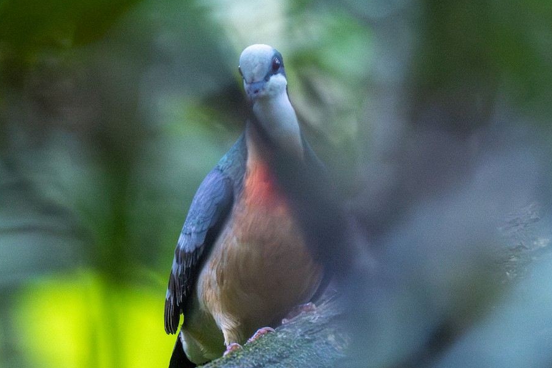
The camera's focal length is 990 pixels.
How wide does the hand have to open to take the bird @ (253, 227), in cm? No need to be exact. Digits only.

10

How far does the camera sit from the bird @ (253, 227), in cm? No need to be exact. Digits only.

64

